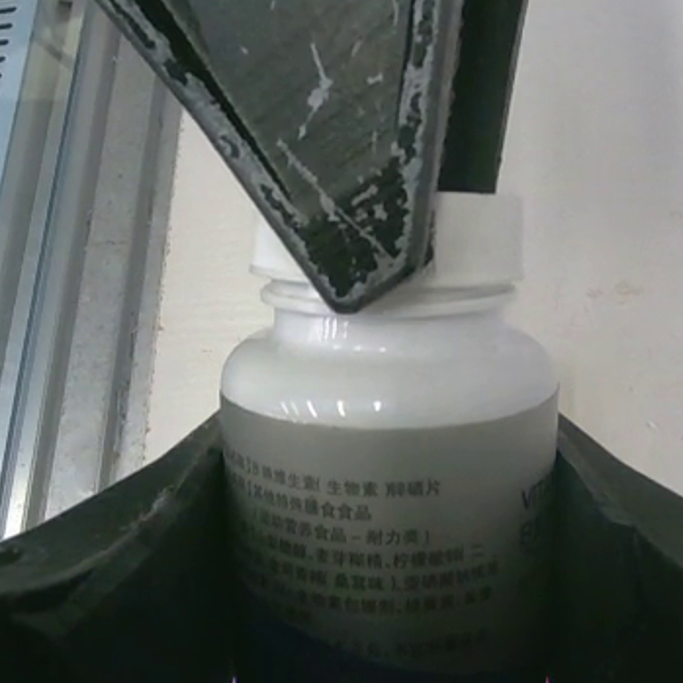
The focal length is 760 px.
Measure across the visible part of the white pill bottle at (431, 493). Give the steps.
Actual size ≈ 4.6 cm
Endpoints: (227, 493), (552, 493)
Apparent size = 552 − 227 = 325 px
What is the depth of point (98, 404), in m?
0.33
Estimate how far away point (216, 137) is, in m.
0.09
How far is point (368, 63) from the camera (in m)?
0.08
